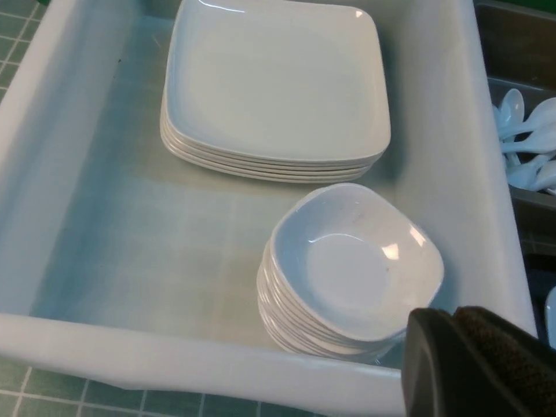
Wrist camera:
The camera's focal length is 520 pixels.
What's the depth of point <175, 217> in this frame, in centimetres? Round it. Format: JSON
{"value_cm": 52}
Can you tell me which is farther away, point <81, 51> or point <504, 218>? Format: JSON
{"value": "point <81, 51>"}
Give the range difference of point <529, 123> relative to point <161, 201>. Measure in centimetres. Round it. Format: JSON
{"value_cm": 14}
